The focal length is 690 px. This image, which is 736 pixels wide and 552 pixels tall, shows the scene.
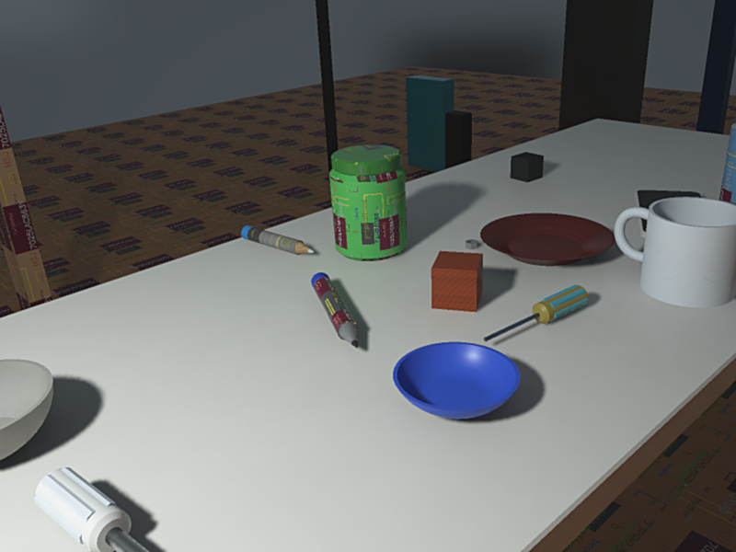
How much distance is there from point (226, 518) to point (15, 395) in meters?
0.215

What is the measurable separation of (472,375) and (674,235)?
0.756 ft

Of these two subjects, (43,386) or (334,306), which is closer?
(43,386)

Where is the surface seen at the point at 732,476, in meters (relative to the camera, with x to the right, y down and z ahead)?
(0.704, 0.386, 1.332)

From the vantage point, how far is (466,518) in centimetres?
39.8

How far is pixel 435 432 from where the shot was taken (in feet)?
1.547

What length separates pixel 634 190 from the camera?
0.917 meters

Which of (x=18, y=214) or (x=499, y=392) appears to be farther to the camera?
(x=18, y=214)

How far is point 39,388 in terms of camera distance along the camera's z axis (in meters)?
0.506

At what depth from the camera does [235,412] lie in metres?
0.505

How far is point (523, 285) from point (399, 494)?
1.024 feet

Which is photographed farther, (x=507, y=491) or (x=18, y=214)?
(x=18, y=214)

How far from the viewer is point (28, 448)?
0.479 meters

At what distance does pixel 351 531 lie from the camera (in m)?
0.394

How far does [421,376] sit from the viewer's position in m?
0.522

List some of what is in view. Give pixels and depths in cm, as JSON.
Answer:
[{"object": "screwdriver", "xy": [551, 308], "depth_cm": 59.3}, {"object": "marker", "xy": [335, 308], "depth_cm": 61.0}, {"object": "block", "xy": [456, 281], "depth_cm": 62.0}, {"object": "jar", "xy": [368, 202], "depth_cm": 71.3}]

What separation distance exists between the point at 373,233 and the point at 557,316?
0.724 ft

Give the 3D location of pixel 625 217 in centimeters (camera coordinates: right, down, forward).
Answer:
(25.0, -5.7, 67.0)
